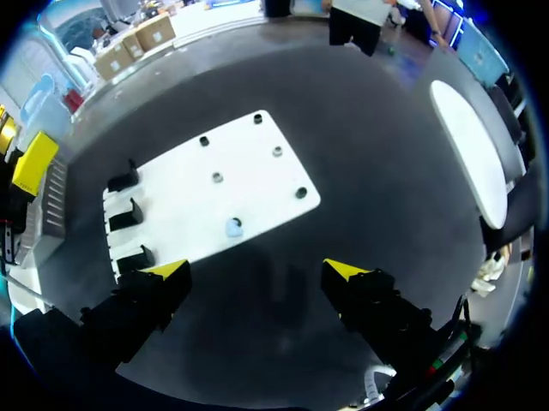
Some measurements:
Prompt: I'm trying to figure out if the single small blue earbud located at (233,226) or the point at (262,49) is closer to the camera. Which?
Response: the single small blue earbud located at (233,226)

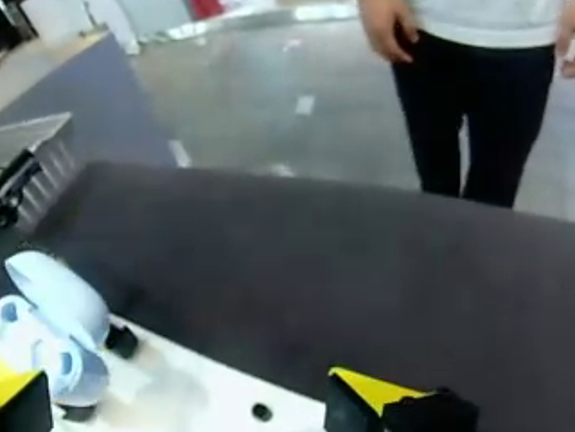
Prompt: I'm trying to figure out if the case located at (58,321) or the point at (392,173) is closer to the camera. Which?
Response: the case located at (58,321)

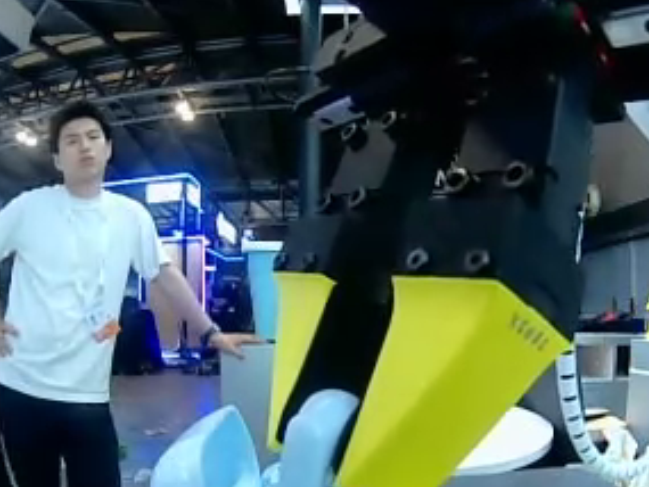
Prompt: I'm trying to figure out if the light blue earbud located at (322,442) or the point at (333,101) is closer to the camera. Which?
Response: the light blue earbud located at (322,442)

